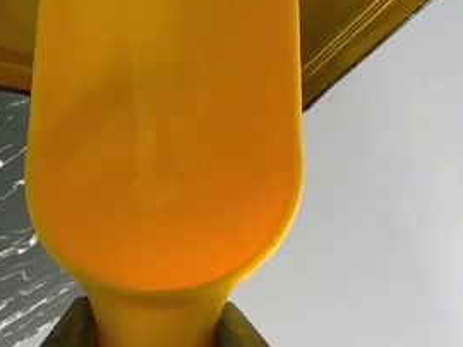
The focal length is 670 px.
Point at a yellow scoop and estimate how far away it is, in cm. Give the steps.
Pixel: (165, 153)
Endpoints: (38, 231), (285, 231)
Apparent size = 285 - 38 = 247 px
Physical size ≈ 4.1 cm
Depth = focal length · physical size / apparent size = 670 · 4.1 / 247 = 11.1 cm
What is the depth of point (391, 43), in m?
0.534
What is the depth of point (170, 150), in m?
0.112
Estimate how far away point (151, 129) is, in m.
0.112
